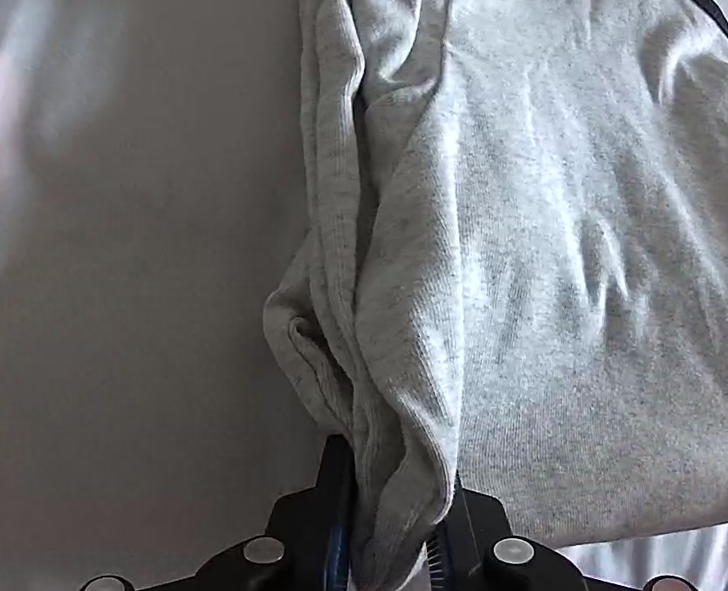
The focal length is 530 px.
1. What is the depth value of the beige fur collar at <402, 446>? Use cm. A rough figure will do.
not in the image
